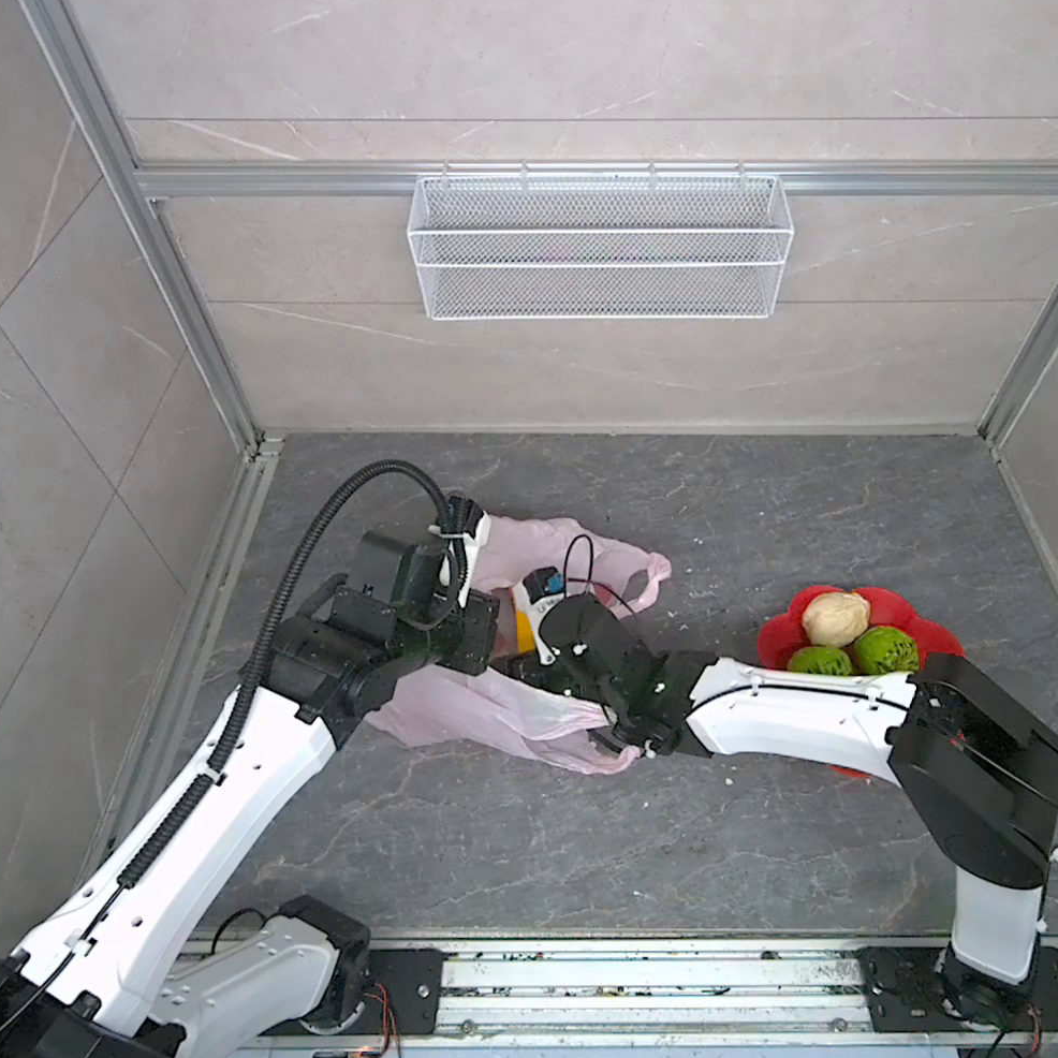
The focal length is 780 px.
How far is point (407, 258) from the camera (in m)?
0.89
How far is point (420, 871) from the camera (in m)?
0.83
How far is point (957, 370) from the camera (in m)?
1.19
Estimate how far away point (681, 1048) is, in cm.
72.6
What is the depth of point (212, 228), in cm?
100.1
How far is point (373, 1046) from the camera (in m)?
0.73
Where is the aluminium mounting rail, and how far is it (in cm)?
(499, 995), 76.2 cm
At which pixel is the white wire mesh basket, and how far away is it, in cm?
(470, 261), 95.5 cm
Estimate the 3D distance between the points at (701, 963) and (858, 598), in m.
0.44
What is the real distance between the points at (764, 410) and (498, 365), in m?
0.42
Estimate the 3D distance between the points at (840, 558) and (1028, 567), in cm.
25.8
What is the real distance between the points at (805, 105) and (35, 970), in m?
0.99
